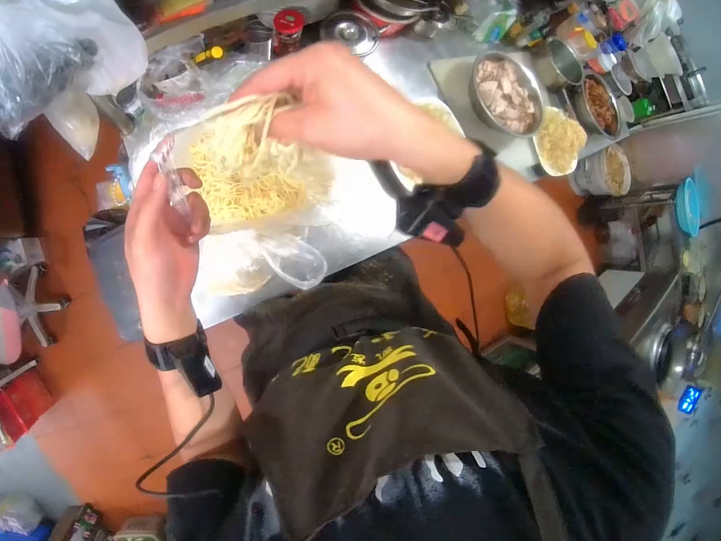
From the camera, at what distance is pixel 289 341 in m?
0.454

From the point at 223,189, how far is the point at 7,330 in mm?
1210

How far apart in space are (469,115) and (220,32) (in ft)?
2.153

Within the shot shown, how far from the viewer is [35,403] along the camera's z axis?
108.8cm

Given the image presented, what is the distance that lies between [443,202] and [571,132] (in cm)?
84.9

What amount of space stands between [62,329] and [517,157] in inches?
79.97

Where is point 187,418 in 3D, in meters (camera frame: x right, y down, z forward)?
(-0.195, 0.175, 0.339)

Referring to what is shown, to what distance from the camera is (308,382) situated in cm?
34.5

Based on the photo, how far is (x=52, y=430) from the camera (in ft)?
3.619

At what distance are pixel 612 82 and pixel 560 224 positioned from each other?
1238 mm

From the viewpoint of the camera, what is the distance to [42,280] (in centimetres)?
114.5

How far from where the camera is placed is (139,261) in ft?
0.824

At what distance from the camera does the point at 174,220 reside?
30.6 cm

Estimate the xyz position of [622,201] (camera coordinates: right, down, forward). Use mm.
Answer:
(1717, -416, 1724)

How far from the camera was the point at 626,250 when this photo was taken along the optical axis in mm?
1886

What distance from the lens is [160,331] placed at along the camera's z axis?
11.44 inches

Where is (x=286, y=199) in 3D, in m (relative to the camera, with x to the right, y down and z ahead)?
(-0.129, -0.127, 0.597)

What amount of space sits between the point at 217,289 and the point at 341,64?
55.6cm
